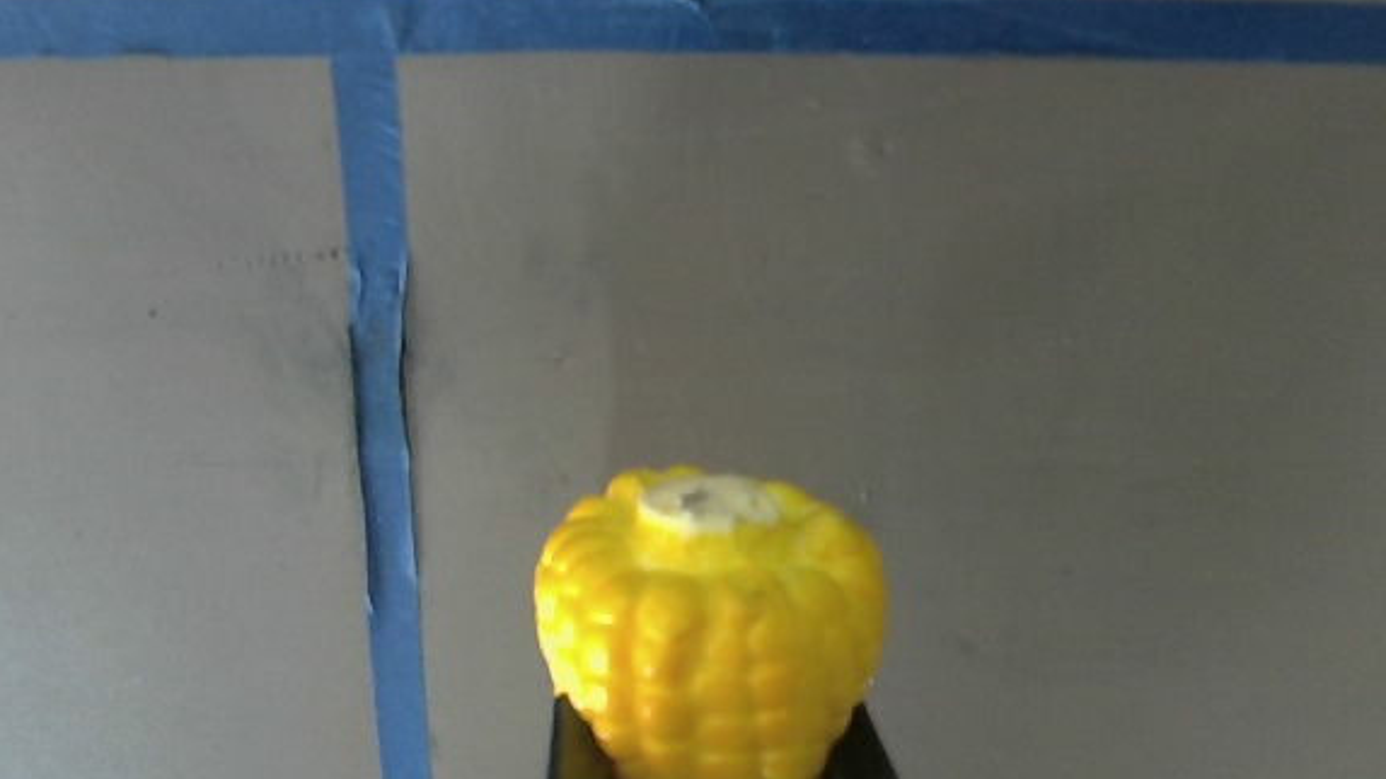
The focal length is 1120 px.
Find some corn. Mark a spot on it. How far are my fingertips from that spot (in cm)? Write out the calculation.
Where the fingertips would meet: at (705, 763), depth: about 16.0 cm
Corn: at (712, 606), depth: about 13.9 cm
Forward = object depth - fingertip depth = 13.9 - 16.0 = -2.1 cm
Right of the fingertips: about -0.1 cm
Down from the fingertips: about -2.7 cm
Straight-line distance = sqrt(forward^2 + right^2 + down^2) = sqrt((-2.1)^2 + (-0.1)^2 + (-2.7)^2) = 3.4 cm
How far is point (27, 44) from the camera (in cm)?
17.3
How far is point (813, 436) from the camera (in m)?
0.206
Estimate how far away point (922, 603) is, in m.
0.222
